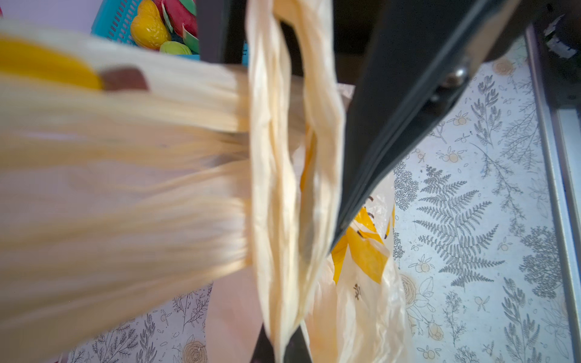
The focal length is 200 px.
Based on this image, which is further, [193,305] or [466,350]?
[193,305]

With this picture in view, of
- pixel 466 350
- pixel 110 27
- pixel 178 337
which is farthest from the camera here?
pixel 110 27

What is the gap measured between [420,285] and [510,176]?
19.1 centimetres

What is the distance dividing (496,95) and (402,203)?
8.36 inches

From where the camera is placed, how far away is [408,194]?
30.2 centimetres

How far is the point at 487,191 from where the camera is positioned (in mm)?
283

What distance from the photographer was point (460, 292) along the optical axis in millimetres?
266

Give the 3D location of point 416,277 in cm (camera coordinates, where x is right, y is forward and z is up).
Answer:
(18.6, 27.8, -11.1)

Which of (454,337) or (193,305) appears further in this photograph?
(193,305)

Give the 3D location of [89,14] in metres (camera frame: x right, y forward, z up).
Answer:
(-0.367, 0.388, 0.317)

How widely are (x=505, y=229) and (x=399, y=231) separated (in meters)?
0.130

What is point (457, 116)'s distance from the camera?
12.29 inches

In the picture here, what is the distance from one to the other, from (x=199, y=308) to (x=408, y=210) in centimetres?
35.1

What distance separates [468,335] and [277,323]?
13.00 inches

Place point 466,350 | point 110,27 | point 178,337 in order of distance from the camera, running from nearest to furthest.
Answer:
point 466,350
point 178,337
point 110,27

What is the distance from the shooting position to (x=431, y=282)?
0.274 meters

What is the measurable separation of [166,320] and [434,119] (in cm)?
41.9

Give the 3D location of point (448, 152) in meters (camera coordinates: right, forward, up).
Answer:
(0.250, 0.304, 0.054)

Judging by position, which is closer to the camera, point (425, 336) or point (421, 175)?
point (425, 336)

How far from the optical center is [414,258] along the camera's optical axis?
0.283 m

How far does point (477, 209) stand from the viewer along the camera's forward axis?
0.281 m

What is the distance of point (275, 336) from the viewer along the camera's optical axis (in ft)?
0.215

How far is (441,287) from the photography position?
27.0 centimetres
